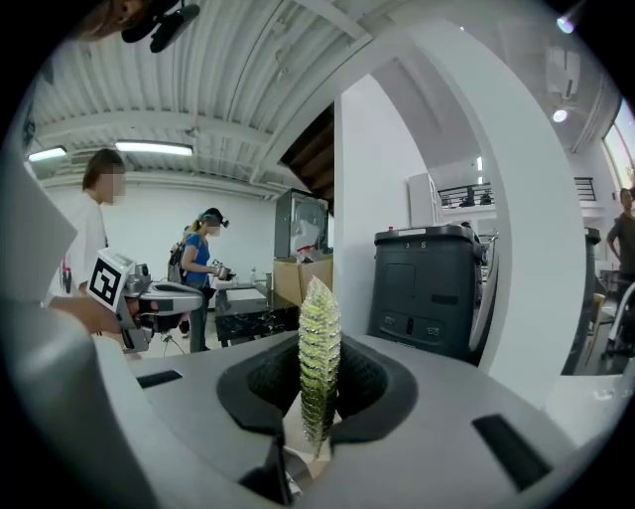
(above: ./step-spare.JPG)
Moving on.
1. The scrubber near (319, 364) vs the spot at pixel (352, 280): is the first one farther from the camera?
No.
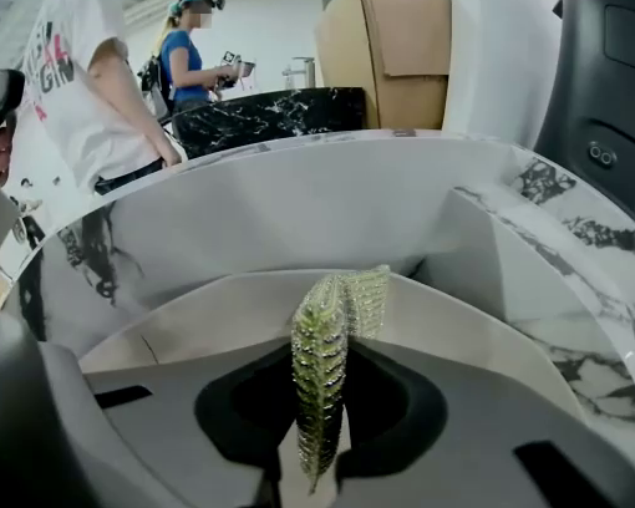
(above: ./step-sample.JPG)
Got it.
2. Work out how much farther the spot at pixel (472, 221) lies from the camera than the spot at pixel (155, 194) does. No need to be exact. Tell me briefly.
Something like 39 mm.
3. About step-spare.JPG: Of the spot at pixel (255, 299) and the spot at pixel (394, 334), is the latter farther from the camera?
No.
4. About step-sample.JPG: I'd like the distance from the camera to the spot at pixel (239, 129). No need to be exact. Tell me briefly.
426 mm.
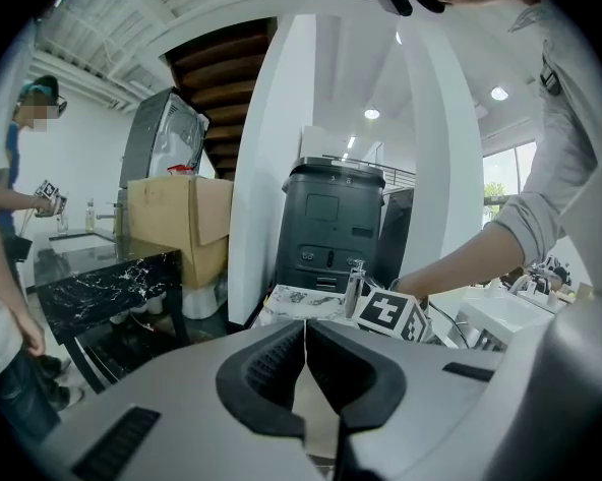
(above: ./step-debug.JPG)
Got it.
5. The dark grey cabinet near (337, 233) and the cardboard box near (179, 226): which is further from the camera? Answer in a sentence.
I think the dark grey cabinet.
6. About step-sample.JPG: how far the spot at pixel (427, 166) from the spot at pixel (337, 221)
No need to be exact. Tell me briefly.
Looks like 77 mm.
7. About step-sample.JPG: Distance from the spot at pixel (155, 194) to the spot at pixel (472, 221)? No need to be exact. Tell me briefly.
215 mm
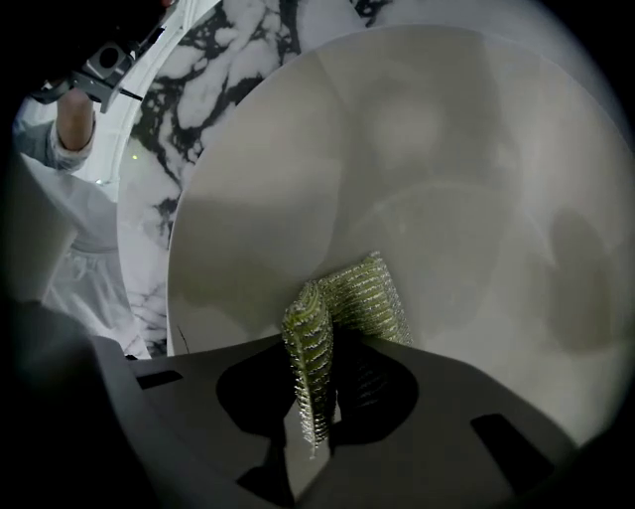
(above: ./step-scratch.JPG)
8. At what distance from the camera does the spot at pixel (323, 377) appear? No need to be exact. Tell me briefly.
Maybe 73 mm.
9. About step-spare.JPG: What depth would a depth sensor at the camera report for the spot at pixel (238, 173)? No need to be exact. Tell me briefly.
Approximately 2870 mm.
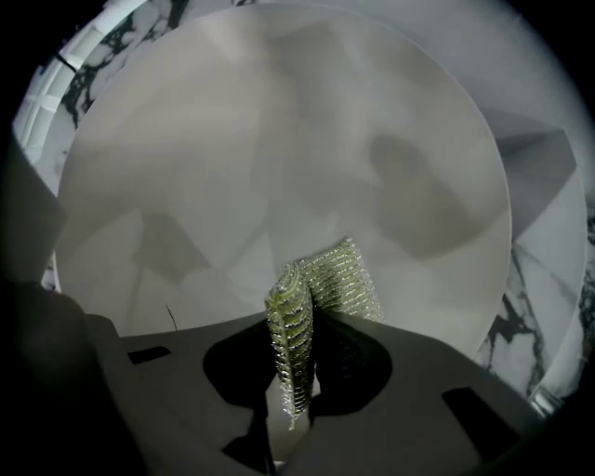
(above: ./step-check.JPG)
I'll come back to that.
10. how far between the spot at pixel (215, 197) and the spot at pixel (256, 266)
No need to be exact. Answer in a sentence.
It's about 67 mm.
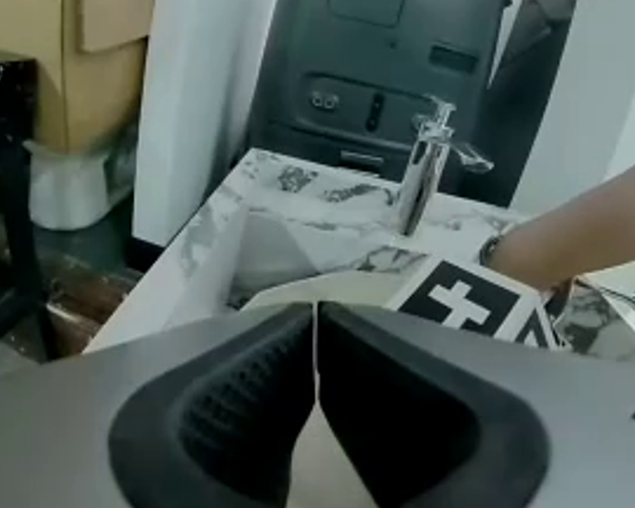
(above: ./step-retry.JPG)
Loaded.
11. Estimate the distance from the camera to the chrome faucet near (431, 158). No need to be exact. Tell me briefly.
407 mm.
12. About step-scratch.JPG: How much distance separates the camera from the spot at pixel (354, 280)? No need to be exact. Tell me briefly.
Maybe 98 mm.
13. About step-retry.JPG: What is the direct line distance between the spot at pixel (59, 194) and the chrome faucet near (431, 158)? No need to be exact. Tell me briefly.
roughly 1034 mm
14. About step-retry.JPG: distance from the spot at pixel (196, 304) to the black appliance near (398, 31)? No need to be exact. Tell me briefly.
Close to 683 mm.
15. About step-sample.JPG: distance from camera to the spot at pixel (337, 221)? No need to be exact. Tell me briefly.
Approximately 131 mm.
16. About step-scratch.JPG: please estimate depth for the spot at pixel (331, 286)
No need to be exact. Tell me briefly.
About 98 mm.
